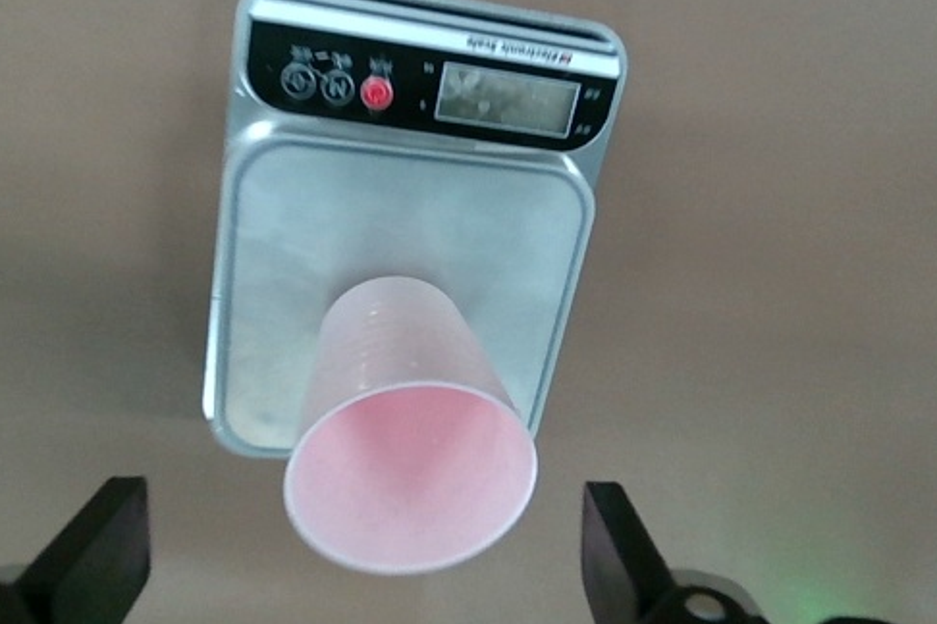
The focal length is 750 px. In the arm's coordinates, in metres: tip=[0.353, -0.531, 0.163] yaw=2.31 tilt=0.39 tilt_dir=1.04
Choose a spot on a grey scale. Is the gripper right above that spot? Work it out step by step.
Grey scale: pixel (405, 237)
Spot straight below the gripper: (342, 223)
Error right in the image: about 0.024 m
Error up in the image: about -0.009 m
Image right, in the arm's axes = (cos(yaw), sin(yaw)) = (cos(2.31), sin(2.31)) = (-0.674, 0.739)
Image up, in the arm's axes = (-sin(yaw), cos(yaw)) = (-0.739, -0.674)
Move = error right * image right + error up * image up = 0.024 * (-0.674, 0.739) + (-0.009) * (-0.739, -0.674) = (-0.010, 0.024) m
Target = tip + move = (0.353, -0.531) + (-0.010, 0.024) = (0.343, -0.507) m
Distance to move = sqrt((-0.010)^2 + 0.024^2) = 0.026 m
Lined up (within 0.02 m)? 0.026 >= 0.02, so no
